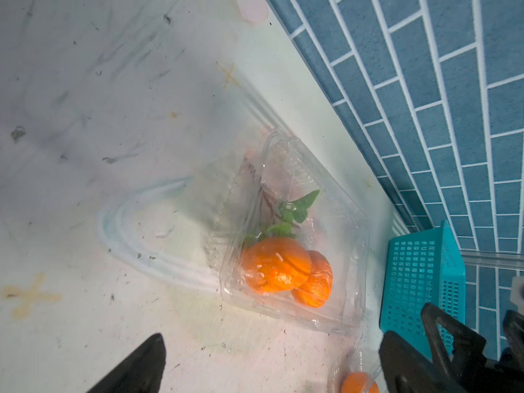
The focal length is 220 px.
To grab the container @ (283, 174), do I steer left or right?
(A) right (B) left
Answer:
A
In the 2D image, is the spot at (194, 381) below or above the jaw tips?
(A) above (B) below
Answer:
B
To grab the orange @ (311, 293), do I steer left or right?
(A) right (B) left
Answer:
A
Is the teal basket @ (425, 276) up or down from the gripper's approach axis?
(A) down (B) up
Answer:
A
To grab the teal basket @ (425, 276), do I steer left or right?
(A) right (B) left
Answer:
A
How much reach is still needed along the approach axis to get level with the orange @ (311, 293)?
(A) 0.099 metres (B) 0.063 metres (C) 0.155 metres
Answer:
A
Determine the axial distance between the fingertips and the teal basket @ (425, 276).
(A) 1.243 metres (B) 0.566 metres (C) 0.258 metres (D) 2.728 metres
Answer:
C
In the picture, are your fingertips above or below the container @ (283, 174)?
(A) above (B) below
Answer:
B
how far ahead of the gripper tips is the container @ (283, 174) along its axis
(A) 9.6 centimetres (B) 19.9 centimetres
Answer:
B
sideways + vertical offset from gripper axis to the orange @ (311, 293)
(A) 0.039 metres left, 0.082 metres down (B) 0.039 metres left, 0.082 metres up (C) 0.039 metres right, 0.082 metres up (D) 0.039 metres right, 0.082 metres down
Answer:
D
